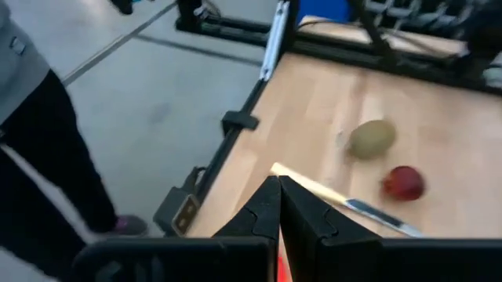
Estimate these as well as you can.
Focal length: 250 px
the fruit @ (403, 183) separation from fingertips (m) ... 0.284
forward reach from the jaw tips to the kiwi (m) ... 0.245
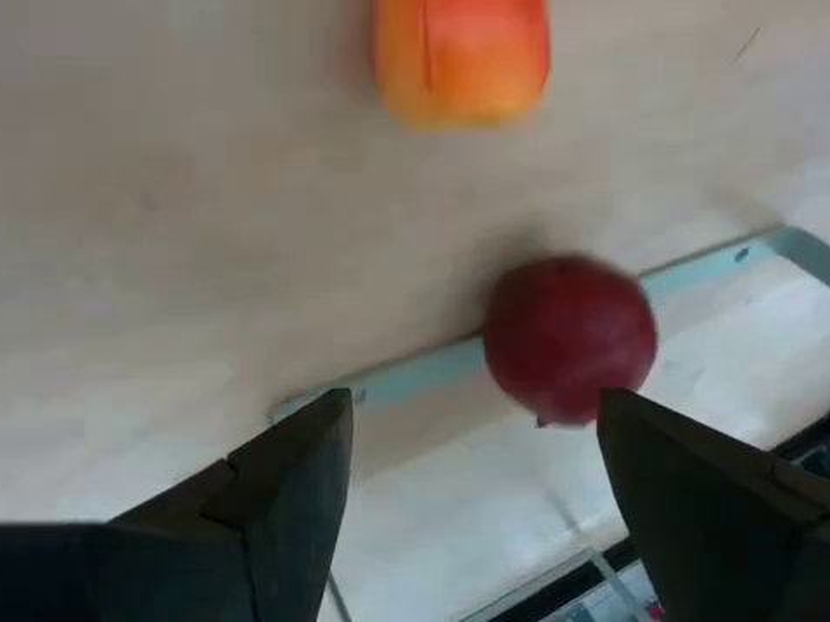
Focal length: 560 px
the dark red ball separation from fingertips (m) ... 0.042
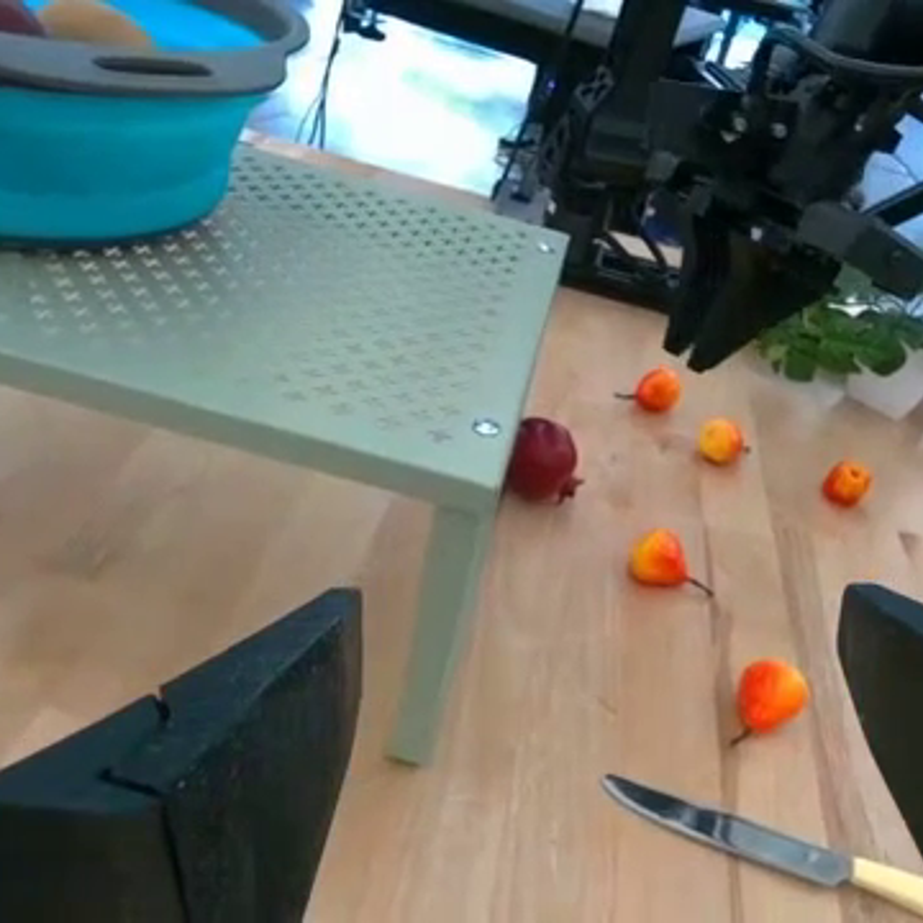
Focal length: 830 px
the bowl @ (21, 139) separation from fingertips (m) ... 0.245
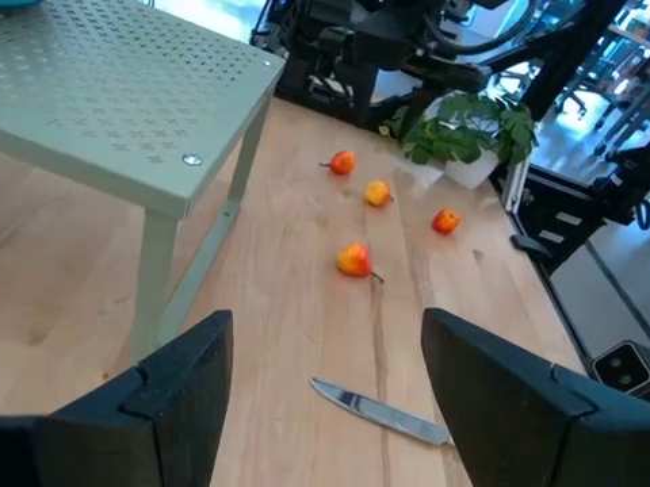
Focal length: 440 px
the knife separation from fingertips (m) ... 0.226
